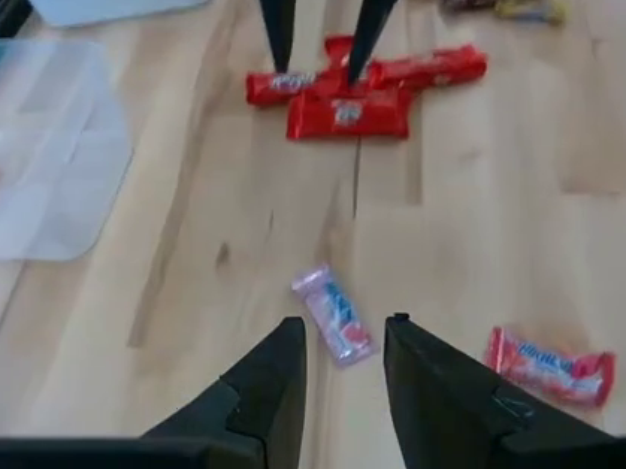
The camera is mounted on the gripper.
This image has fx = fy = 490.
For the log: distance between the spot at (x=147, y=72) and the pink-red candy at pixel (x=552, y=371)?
about 39.4 cm
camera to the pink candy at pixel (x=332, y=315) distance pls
about 27.8 cm
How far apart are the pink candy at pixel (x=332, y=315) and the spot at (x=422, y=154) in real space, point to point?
about 14.0 cm
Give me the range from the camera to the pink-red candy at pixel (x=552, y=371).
about 24.2 cm
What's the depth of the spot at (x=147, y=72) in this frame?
about 43.4 cm
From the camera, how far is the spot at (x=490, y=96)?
about 37.1 cm
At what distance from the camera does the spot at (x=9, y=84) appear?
about 44.6 cm
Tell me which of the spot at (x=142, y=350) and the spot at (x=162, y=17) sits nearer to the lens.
the spot at (x=142, y=350)
